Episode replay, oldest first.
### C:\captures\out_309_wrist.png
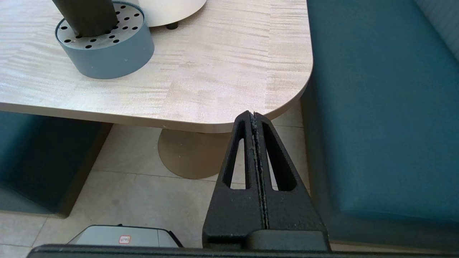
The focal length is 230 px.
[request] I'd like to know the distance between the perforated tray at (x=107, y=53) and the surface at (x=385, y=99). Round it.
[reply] around 70 centimetres
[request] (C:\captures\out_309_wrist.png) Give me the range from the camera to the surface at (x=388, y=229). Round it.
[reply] around 58 centimetres
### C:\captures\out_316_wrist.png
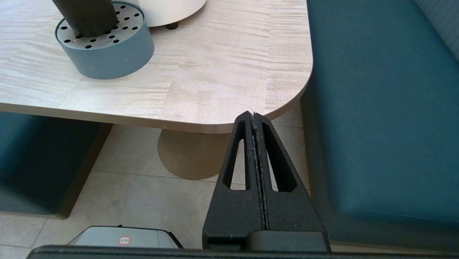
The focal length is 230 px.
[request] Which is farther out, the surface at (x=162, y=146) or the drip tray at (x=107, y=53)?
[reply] the surface at (x=162, y=146)
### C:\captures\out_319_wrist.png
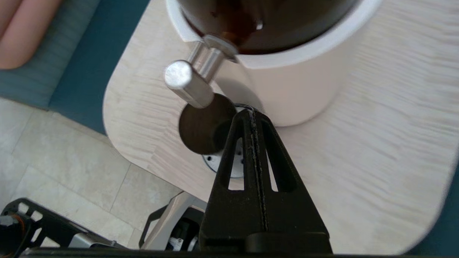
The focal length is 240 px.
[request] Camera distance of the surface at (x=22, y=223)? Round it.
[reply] around 55 centimetres
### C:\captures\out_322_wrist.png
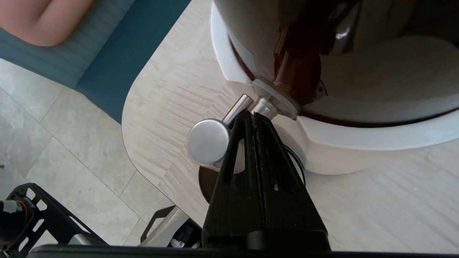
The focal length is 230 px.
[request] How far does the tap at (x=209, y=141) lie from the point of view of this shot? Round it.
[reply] around 12 centimetres
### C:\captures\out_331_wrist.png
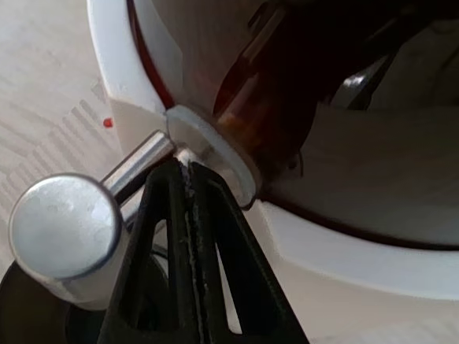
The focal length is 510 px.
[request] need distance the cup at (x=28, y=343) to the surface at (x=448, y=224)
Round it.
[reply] around 16 centimetres
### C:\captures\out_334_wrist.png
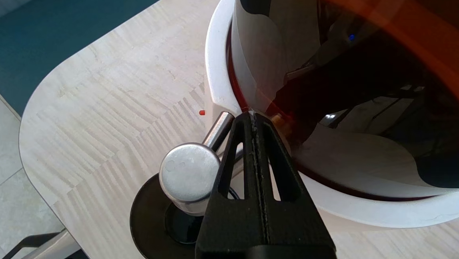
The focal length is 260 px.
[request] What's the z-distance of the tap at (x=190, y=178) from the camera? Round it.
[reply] around 10 centimetres
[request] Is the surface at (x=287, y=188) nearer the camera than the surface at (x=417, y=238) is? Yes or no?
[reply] yes
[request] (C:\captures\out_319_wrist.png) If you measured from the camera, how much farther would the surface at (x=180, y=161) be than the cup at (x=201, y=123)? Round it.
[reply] around 17 centimetres
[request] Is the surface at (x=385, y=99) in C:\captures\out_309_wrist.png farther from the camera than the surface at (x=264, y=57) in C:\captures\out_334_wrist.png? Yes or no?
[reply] yes
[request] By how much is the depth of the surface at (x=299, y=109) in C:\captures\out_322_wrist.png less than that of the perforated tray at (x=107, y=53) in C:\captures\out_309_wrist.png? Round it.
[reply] 16 centimetres
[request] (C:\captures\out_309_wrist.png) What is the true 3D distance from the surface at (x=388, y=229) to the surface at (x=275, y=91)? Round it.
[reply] around 52 centimetres
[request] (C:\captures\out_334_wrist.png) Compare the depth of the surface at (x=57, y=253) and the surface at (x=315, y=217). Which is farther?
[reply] the surface at (x=57, y=253)
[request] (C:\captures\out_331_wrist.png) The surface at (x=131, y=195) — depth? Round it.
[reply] around 12 centimetres
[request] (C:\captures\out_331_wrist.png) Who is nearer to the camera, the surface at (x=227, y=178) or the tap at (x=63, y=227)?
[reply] the tap at (x=63, y=227)
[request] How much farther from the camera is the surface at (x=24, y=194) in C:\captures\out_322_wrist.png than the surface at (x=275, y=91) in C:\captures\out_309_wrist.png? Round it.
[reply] 25 centimetres
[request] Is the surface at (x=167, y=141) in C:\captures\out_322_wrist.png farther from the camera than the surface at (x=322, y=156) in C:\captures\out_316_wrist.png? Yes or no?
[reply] no
